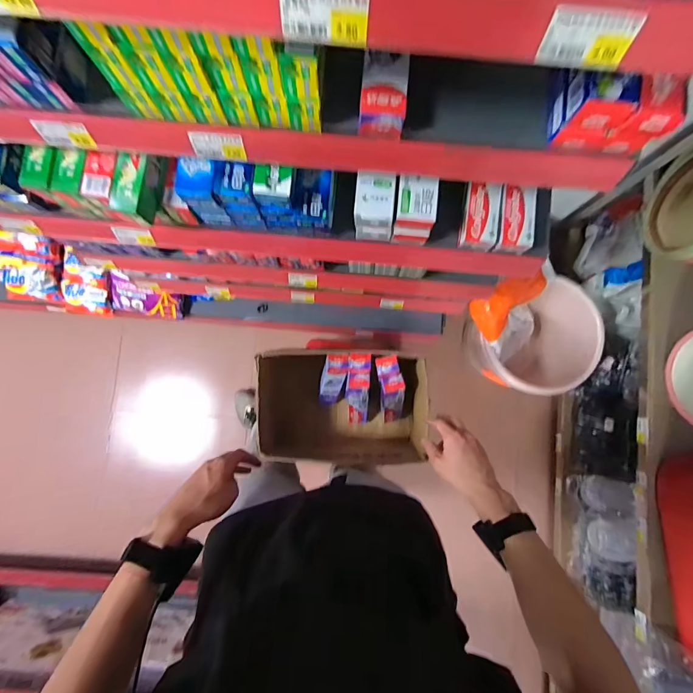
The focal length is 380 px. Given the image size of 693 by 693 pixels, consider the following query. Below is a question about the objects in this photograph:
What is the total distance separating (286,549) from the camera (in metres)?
0.479

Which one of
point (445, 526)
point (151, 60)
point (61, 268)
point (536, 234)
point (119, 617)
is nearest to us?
point (151, 60)

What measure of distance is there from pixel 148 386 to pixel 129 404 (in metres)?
0.094

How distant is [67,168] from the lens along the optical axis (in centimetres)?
49.4

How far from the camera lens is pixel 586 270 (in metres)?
1.256

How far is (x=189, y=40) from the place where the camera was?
0.313m

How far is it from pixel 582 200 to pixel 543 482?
0.999 meters

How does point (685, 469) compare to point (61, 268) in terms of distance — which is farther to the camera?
point (61, 268)

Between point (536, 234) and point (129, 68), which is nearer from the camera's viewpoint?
point (129, 68)

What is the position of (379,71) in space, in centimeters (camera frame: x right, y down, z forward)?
(3.3, -27.8, 38.5)

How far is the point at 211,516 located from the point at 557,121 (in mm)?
594

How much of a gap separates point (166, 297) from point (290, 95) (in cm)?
96.4

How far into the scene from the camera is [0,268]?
1.169 meters

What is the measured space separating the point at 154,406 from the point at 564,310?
148.3 centimetres

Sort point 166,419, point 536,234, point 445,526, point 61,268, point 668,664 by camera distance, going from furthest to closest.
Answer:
point 166,419 → point 61,268 → point 668,664 → point 445,526 → point 536,234

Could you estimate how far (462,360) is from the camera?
1470mm

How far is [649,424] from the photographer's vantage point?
93.4 centimetres

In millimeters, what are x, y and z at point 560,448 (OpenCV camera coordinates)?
(720, 344, 1279)

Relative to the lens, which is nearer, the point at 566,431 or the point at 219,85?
the point at 219,85

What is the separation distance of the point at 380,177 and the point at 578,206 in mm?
1087

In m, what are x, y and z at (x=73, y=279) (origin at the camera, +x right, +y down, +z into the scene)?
(-0.840, -0.207, 1.172)

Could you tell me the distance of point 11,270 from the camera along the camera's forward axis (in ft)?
3.861

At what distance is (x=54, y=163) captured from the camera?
19.62 inches
